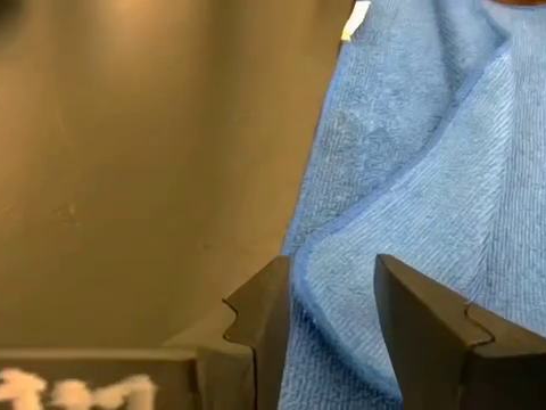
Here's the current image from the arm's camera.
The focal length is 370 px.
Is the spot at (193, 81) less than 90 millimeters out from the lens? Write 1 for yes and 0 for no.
0
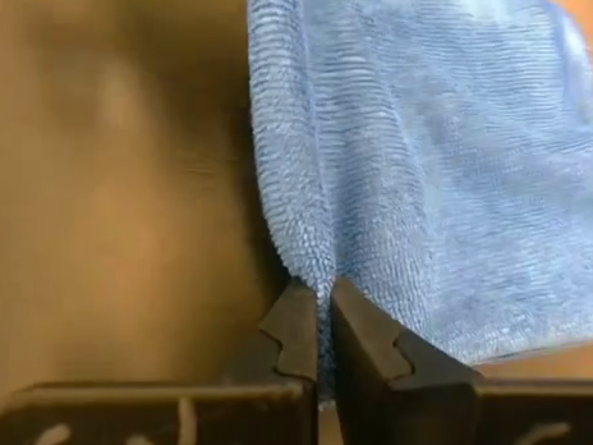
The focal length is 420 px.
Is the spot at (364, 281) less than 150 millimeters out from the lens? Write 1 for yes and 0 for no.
1
